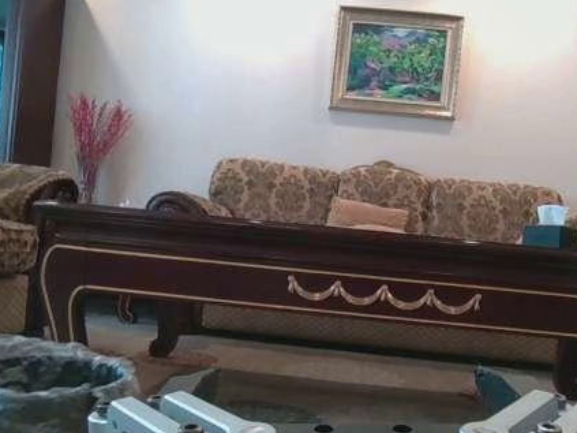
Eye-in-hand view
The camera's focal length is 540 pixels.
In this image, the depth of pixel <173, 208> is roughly 252.6 cm.
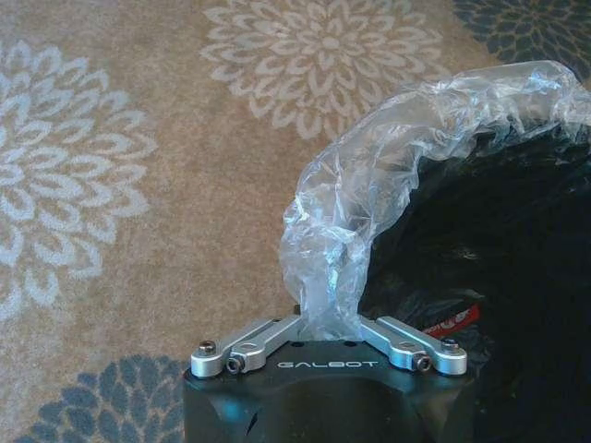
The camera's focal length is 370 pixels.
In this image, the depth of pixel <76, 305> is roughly 43.6 cm.
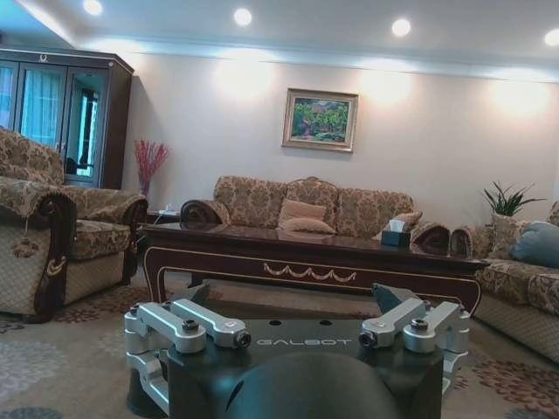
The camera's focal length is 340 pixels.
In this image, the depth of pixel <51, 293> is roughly 165.9 cm.
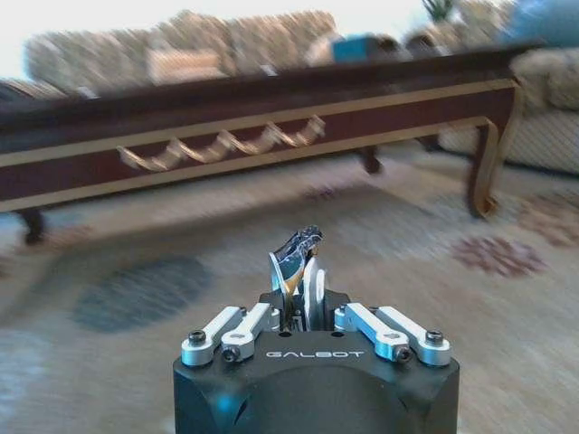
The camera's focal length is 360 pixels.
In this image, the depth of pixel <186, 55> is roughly 231.7 cm.
